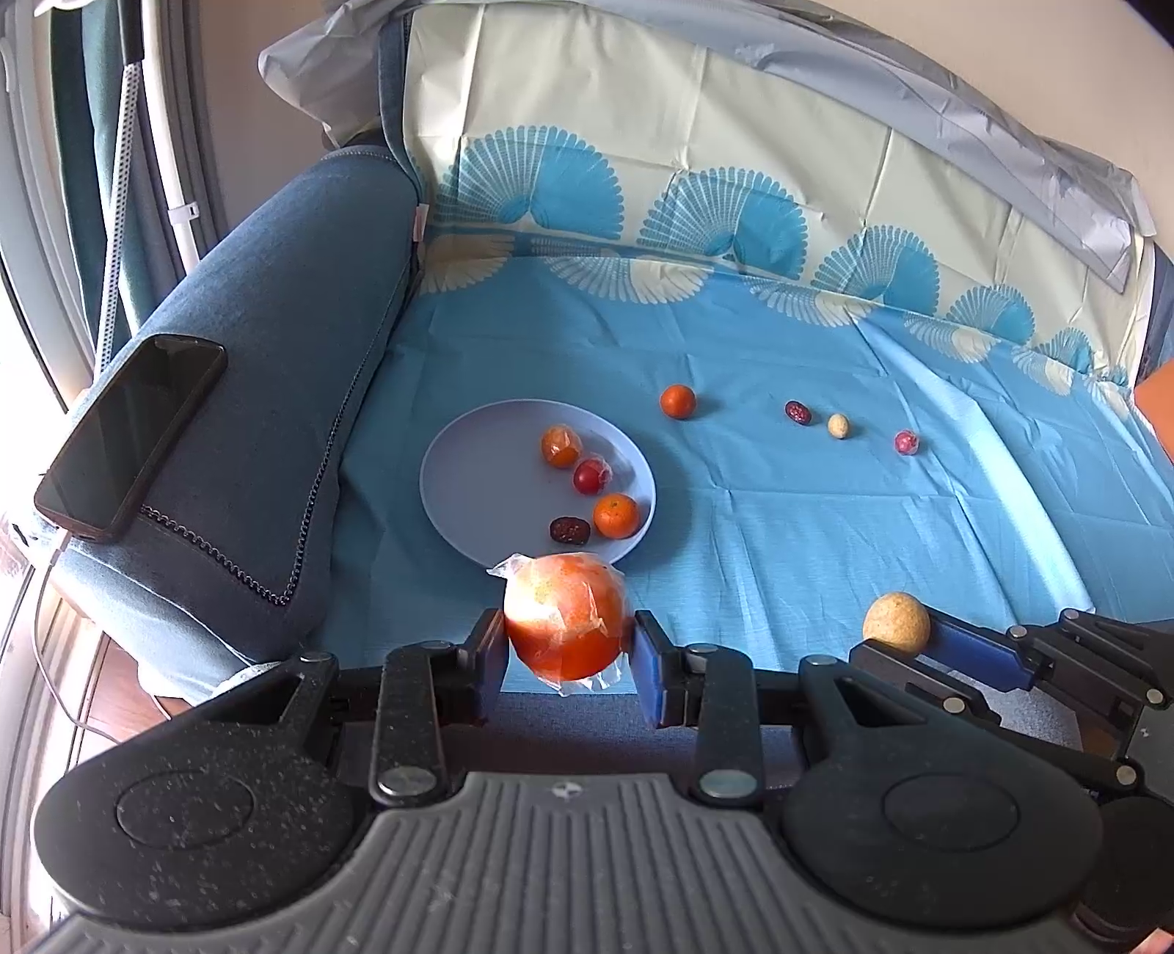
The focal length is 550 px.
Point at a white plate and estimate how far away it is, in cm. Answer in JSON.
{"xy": [491, 494], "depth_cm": 46.4}
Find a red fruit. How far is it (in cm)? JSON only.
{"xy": [593, 472], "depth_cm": 47.1}
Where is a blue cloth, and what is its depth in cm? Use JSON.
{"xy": [1033, 505], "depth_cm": 50.7}
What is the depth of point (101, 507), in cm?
21.8
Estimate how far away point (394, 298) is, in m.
0.619
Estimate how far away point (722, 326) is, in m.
0.699
